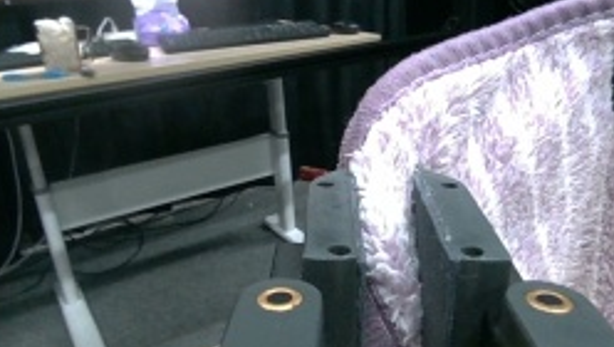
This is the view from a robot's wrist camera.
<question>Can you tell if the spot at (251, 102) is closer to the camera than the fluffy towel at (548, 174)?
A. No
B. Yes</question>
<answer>A</answer>
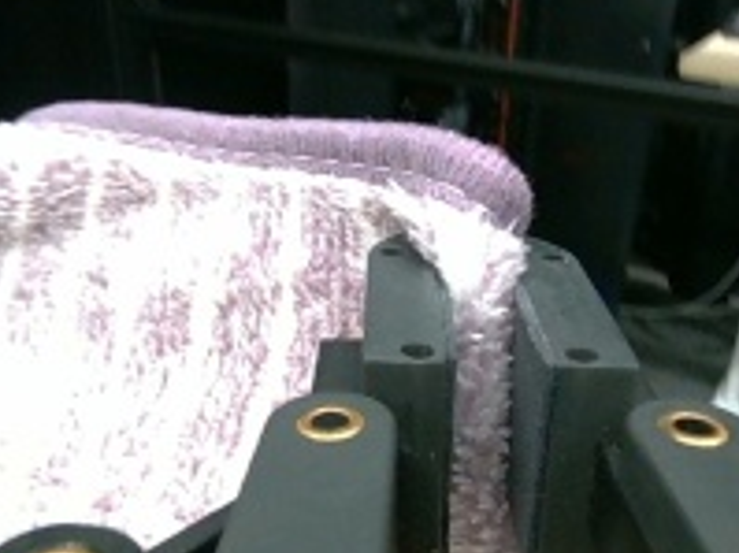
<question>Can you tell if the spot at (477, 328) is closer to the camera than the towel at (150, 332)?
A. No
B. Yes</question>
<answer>B</answer>
